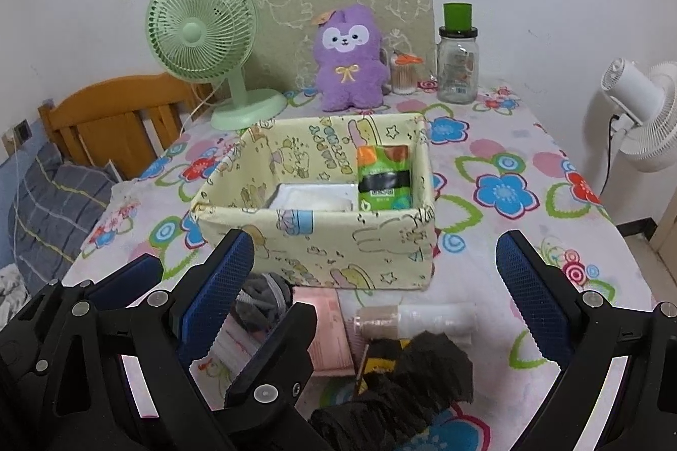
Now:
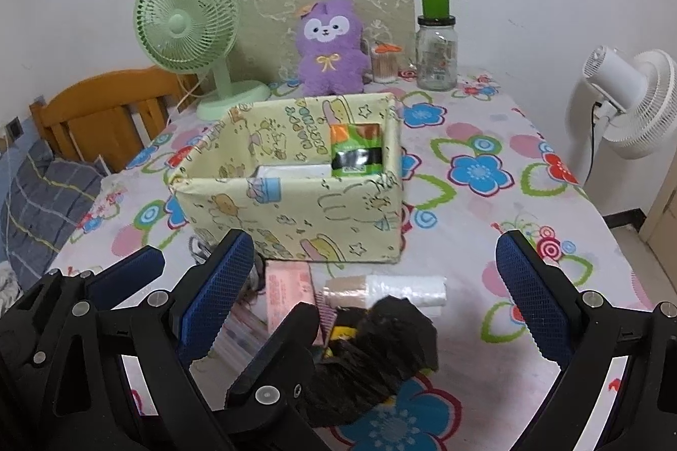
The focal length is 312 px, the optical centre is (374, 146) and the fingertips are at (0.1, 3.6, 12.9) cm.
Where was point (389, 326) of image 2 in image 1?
[427, 363]
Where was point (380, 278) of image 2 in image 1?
[412, 307]
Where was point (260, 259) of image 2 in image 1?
[287, 285]
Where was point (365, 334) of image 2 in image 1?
[404, 372]
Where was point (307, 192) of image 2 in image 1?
[341, 226]
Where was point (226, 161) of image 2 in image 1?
[248, 181]
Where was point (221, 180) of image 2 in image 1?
[248, 211]
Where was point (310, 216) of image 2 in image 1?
[342, 248]
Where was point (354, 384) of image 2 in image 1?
[394, 420]
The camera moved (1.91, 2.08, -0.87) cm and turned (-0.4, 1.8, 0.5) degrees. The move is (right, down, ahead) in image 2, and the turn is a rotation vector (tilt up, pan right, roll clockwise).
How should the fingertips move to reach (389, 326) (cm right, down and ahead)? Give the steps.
In image 1: (427, 363)
Lens distortion: too large to triangulate
Depth by eye ≈ 16.3 cm
Right of the camera ≈ 0.9 cm
Down from the camera ≈ 10.8 cm
Offset = (right, down, depth) - fingertips = (0.9, 10.8, 16.3) - (0.1, 3.6, 12.9) = (0.8, 7.2, 3.4) cm
If I closed now, would that point be between the fingertips? no
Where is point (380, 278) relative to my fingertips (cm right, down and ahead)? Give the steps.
In image 1: (412, 307)
Lens distortion: too large to triangulate
Depth by eye ≈ 23.0 cm
Right of the camera ≈ 0.5 cm
Down from the camera ≈ 10.5 cm
Offset = (right, down, depth) - fingertips = (0.5, 10.5, 23.0) - (0.1, 3.6, 12.9) = (0.4, 6.9, 10.1) cm
If I closed now, would that point be between the fingertips? no
